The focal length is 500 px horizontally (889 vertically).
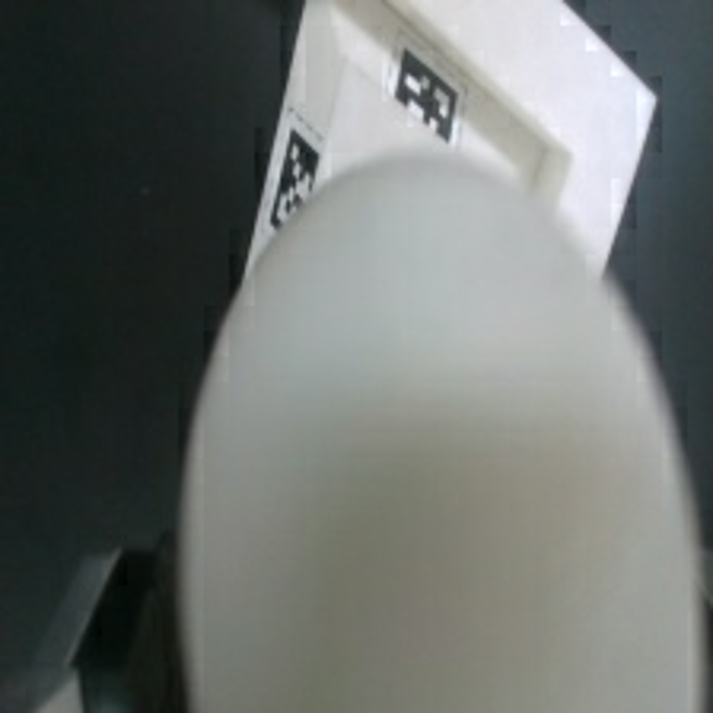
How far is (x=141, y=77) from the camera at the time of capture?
0.579 feet

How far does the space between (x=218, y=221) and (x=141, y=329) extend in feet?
0.123

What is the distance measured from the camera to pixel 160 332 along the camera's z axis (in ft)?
0.621

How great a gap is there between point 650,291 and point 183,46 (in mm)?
182

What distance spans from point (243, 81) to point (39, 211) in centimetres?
7.8

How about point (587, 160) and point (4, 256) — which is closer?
point (587, 160)

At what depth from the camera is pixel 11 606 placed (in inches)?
7.99

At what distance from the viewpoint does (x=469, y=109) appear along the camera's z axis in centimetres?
17.1

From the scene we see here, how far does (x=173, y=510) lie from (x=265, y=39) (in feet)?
0.354

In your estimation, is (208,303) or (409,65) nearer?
(409,65)

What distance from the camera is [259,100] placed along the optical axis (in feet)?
0.587

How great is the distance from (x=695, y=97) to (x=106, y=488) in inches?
9.38

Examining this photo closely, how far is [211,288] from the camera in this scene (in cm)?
18.8

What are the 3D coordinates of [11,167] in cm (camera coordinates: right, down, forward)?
(-12.4, -3.7, 17.8)

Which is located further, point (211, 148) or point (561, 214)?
point (211, 148)

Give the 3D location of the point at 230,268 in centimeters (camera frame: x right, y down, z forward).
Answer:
(-4.9, -1.7, 18.7)

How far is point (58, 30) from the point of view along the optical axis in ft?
0.567

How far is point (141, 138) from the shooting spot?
17.9 cm

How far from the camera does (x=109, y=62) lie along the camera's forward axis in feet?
0.575

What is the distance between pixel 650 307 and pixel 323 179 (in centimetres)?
14.3

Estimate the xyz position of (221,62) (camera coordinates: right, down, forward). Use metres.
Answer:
(-0.049, -0.057, 0.177)
